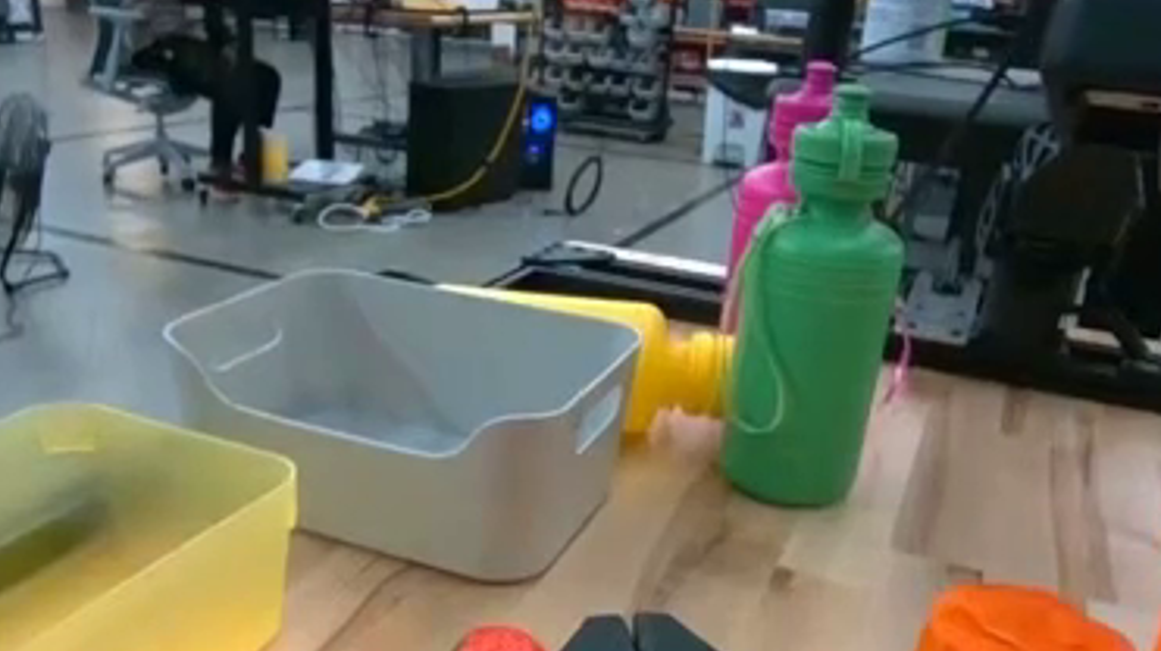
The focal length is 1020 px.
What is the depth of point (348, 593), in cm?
41.9
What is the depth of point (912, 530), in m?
0.497
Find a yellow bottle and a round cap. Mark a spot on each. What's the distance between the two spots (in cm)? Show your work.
Yellow bottle: pixel (680, 361), depth ≈ 55.4 cm
Round cap: pixel (840, 158), depth ≈ 44.3 cm
Offset across the image ≈ 9.5 cm
Depth offset = 55.4 − 44.3 = 11.1 cm
Straight-line distance = √(offset across the image² + depth offset²) = √(9.5² + 11.1²) = 14.6 cm
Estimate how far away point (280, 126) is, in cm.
502.2
